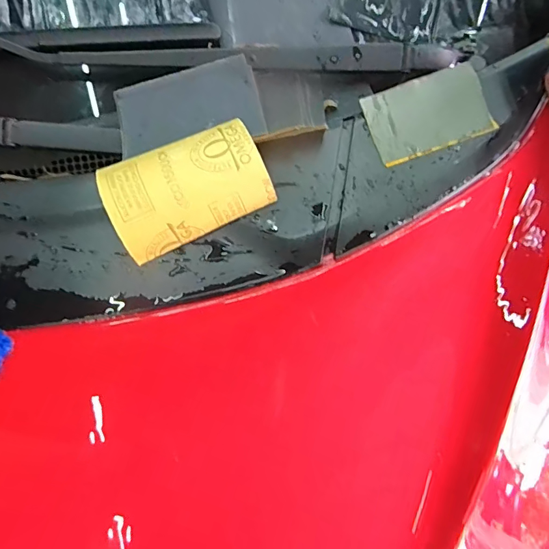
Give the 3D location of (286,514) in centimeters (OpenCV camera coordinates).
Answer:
(1.7, 33.0, 58.1)

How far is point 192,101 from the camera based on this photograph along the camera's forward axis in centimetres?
42.6

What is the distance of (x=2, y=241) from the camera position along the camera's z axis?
0.394 meters

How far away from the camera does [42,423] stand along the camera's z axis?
56.1 centimetres

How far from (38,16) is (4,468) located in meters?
0.532

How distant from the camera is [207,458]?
624 mm

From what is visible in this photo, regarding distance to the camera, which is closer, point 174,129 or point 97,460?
point 174,129

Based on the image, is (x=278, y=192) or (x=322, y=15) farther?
(x=322, y=15)

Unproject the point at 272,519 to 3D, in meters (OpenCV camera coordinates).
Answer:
(-0.002, 0.341, 0.587)

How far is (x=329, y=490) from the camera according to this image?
21.96 inches

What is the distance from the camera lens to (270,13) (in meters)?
0.439

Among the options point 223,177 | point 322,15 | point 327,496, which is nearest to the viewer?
point 223,177

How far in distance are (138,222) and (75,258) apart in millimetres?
78

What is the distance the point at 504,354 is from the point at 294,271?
206 mm

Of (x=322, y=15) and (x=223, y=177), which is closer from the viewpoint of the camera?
(x=223, y=177)

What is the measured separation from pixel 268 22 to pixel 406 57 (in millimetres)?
147

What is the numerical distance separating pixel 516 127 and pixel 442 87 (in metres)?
0.086

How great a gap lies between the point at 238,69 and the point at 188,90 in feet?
0.177

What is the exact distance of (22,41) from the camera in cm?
44.0

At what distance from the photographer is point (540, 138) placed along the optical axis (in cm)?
42.2

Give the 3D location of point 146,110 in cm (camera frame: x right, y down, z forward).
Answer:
(-13.1, -16.8, 43.1)

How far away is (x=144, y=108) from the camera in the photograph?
0.431 meters

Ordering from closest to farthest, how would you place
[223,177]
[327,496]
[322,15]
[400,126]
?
[223,177], [400,126], [322,15], [327,496]
